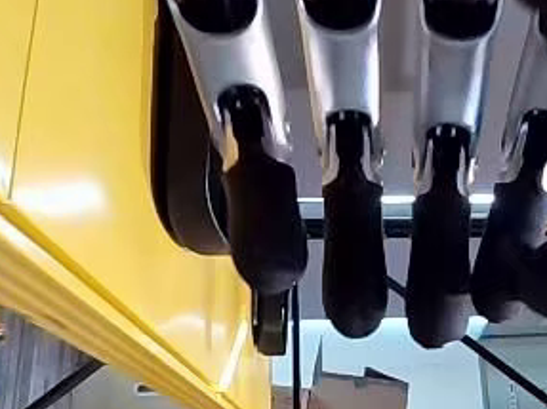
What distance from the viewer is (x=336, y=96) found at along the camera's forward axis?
139 mm

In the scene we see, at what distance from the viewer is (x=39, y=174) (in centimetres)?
32.4

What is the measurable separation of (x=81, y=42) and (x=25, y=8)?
57mm

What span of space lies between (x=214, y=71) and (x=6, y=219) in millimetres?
187

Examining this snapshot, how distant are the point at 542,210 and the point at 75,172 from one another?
0.29 metres

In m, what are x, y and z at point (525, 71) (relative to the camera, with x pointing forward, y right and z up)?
(0.124, 0.052, 0.028)

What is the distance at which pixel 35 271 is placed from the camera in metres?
0.31

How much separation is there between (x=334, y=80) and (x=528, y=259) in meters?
0.06

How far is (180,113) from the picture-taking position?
484mm

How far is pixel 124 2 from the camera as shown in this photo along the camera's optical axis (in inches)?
18.52

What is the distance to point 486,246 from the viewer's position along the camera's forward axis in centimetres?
13.1

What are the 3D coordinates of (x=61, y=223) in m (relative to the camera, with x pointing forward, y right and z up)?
(0.337, -0.105, -0.013)

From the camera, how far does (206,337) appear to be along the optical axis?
0.59m

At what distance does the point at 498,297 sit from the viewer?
0.409ft

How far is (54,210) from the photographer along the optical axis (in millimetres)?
331

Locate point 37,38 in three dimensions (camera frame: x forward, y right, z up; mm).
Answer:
(342, -109, 75)
